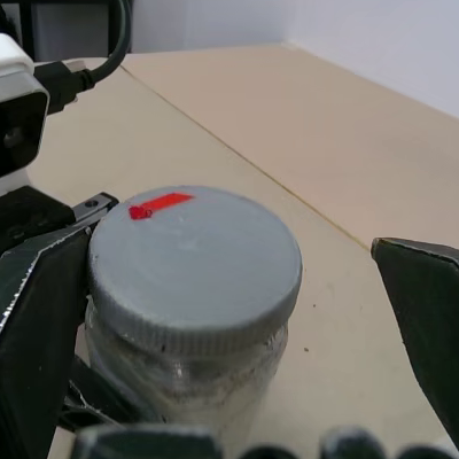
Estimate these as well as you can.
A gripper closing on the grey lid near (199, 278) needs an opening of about 4.3 centimetres.
